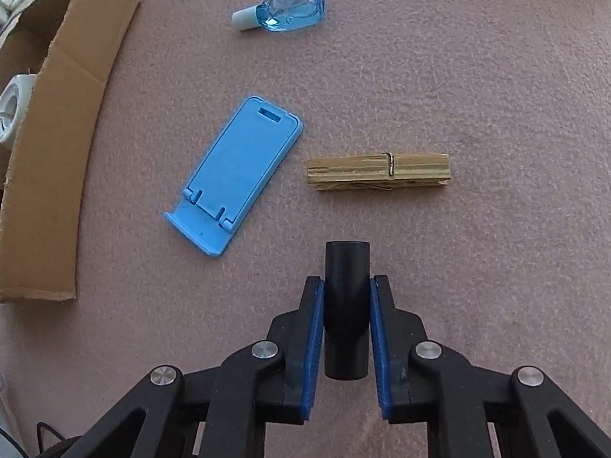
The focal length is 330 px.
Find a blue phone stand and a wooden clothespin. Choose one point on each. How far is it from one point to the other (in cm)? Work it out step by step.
Blue phone stand: at (237, 171), depth ≈ 15.2 cm
Wooden clothespin: at (378, 172), depth ≈ 13.5 cm
Offset in the image plane ≈ 6.5 cm
Depth offset = 15.2 - 13.5 = 1.7 cm
Distance = √(offset in the image plane² + depth offset²) = √(6.5² + 1.7²) = 6.7 cm
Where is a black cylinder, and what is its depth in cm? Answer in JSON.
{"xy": [346, 300], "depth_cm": 11.3}
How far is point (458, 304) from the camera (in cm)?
12.9
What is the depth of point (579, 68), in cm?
14.5
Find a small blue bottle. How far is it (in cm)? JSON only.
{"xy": [285, 9], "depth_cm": 16.1}
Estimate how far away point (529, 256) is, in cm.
12.9
